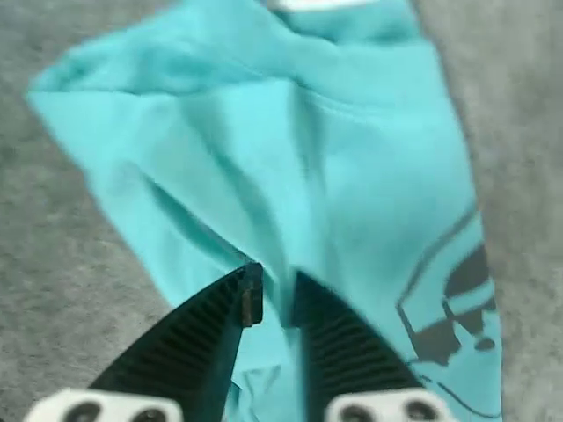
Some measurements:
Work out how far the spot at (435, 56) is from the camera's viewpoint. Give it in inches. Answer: 6
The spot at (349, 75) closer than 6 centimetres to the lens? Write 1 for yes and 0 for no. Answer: 0
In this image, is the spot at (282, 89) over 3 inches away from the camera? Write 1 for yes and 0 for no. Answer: 1
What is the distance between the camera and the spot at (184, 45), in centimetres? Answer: 14
